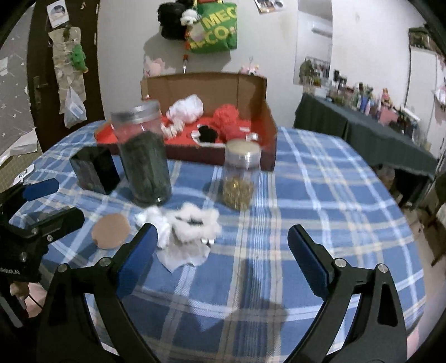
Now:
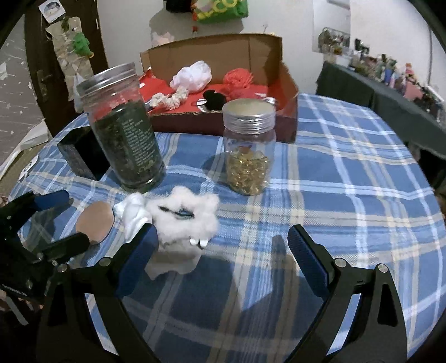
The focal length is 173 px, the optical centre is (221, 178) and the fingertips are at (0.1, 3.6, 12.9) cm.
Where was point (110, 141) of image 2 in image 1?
[133, 163]
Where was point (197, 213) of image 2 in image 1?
[205, 221]
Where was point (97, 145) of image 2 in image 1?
[111, 164]
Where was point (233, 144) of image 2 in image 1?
[228, 172]
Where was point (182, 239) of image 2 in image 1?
[195, 240]
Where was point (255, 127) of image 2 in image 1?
[247, 161]
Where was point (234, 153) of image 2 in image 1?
[229, 179]
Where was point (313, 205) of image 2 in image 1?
[288, 217]
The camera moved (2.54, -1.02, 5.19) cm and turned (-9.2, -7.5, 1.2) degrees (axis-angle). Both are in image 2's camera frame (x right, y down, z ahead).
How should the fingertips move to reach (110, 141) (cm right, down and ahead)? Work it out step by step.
Same point in image 1: (133, 163)
Lens distortion: too large to triangulate
Depth: about 12.4 cm
Right of the camera: about -9.6 cm
Down from the camera: about -3.2 cm
From the fingertips = (right, down, depth) - fingertips = (-9.6, -3.2, 12.4) - (0.1, 3.6, 12.9) = (-9.7, -6.8, -0.5) cm
Between the fingers? no
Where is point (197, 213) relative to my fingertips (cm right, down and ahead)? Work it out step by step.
Same point in image 1: (205, 221)
Lens distortion: small
Corrected for the turn = (205, 221) rotated by (9.2, 7.5, -1.2) degrees = (228, 192)
Shift in x = 228 - 197 = 31 px
Pixels from centre = 228 - 221 = 7 px
Depth = (focal length * move right - pixels from centre * move ahead) / shift = (173 * 2.54 - 7 * 5.19) / 31 = (439.42 - 36.33) / 31 = 403.09 / 31 = 13.0 cm
Right of the camera = (x - centre x) * depth / focal length = (197 - 221) * 13.0 / 173 = -1.8 cm
Down from the camera = (y - centre y) * depth / focal length = (213 - 178) * 13.0 / 173 = 2.6 cm
From the fingertips = (right, down, depth) - fingertips = (-1.8, 2.6, 13.0) - (0.1, 3.6, 12.9) = (-1.9, -1.0, 0.1) cm
Between the fingers? yes
